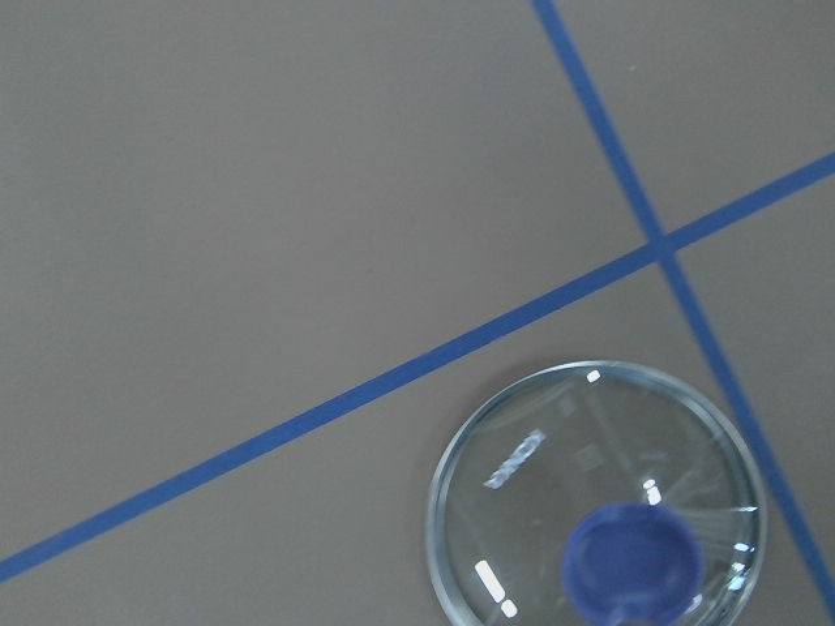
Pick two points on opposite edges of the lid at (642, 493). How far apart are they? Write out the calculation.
Physical size: about 17.4 cm
Opposite edges: (431, 493), (762, 493)
Size in the image = 762 - 431 = 331 px
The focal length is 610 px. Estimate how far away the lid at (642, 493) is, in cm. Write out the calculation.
Distance = focal length * physical size / size in the image = 610 * 17.4 / 331 = 32.1 cm
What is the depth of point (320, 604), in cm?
31.5
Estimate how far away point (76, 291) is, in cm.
30.4
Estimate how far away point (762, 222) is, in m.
0.310
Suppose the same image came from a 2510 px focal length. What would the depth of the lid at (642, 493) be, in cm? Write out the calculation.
Distance = focal length * physical size / size in the image = 2510 * 17.4 / 331 = 131.9 cm
